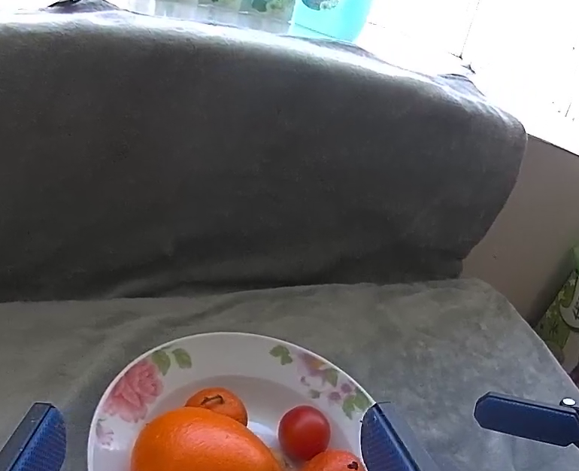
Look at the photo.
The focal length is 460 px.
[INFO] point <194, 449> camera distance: 7.0 inches
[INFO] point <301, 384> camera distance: 11.2 inches
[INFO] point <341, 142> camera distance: 14.4 inches
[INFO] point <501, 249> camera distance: 23.4 inches
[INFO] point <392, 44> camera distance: 45.0 inches
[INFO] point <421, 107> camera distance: 15.0 inches
